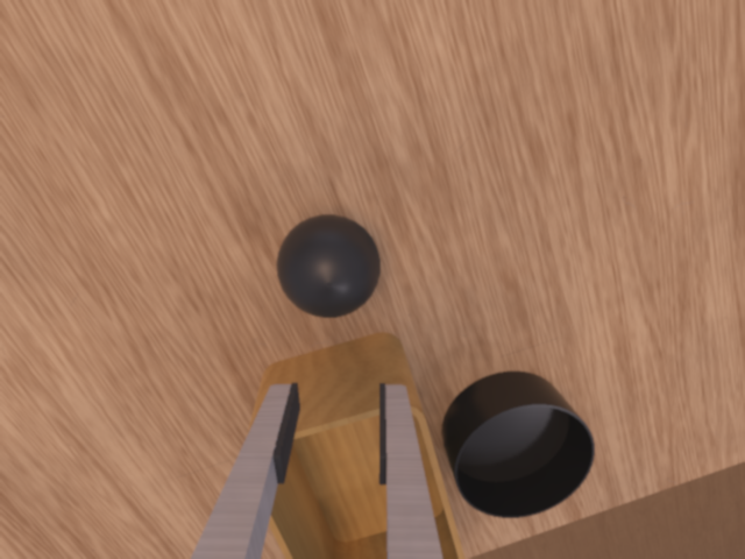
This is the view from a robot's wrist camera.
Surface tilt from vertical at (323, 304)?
63 degrees
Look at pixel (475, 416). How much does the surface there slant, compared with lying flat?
90 degrees
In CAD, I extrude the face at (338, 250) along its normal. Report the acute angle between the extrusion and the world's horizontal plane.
54 degrees
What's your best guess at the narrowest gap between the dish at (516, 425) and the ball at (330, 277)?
83 mm
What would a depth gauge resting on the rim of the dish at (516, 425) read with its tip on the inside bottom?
23 mm
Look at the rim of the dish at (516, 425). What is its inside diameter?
69 mm
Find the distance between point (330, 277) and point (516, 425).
146 mm
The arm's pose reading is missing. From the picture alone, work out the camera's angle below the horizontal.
69 degrees
